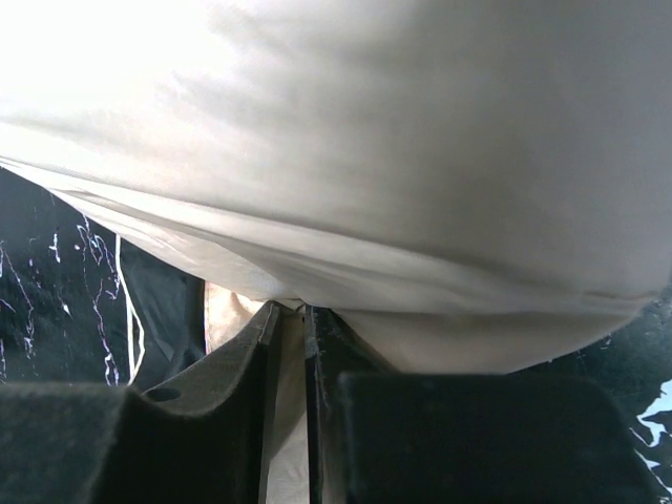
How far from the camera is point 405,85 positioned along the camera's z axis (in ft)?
0.39

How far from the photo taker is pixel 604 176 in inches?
4.11

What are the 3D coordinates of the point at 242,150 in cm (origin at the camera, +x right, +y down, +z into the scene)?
(-3.0, -3.2, 14.2)

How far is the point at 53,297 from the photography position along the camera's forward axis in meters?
0.24

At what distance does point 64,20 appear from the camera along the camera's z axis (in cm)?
16.8

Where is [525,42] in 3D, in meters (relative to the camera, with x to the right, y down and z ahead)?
(0.042, -0.047, 0.103)

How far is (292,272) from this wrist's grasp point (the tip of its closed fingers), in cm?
1.4

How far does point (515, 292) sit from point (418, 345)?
0.03 meters

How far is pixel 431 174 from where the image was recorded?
12.1 cm

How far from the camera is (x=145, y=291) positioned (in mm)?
196

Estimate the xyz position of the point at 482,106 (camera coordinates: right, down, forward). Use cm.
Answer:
(3.5, -3.5, 11.1)

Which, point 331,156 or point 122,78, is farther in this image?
point 122,78

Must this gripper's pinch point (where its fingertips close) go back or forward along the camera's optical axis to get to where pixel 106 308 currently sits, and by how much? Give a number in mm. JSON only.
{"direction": "forward", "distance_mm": 68}

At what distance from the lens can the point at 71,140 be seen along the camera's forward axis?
0.564 ft

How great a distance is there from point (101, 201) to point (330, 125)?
9.7cm

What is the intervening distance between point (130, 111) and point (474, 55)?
0.380ft

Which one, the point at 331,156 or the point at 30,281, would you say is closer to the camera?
the point at 331,156

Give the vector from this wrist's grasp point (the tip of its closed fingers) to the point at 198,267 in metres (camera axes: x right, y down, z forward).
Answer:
(-0.034, -0.014, 0.010)

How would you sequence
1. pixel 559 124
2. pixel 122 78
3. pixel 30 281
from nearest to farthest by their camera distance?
pixel 559 124 → pixel 122 78 → pixel 30 281

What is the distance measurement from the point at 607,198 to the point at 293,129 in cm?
8.3

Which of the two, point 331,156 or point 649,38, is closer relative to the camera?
point 649,38

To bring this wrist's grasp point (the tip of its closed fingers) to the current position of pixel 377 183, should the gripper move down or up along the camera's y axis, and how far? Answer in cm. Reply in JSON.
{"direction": "up", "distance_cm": 3.8}

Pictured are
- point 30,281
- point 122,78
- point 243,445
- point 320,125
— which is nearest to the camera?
point 243,445

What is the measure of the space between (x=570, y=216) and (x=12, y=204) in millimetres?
263

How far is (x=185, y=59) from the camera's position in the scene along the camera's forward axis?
144 mm

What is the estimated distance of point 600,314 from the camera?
0.11 m
